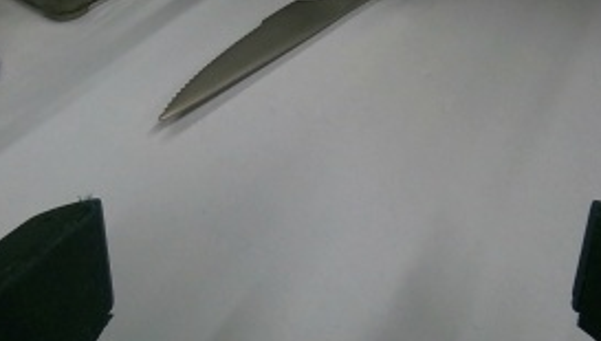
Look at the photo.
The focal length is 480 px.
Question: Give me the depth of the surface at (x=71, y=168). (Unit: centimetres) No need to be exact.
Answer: 16 cm.

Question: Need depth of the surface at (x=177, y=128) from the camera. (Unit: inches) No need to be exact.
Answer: 7 in.

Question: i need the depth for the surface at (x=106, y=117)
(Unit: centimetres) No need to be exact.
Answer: 17 cm.

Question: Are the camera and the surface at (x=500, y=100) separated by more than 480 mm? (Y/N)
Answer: N.

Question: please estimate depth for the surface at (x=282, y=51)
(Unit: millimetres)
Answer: 207 mm.

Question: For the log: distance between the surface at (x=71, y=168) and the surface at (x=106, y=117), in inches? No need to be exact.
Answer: 1 in.

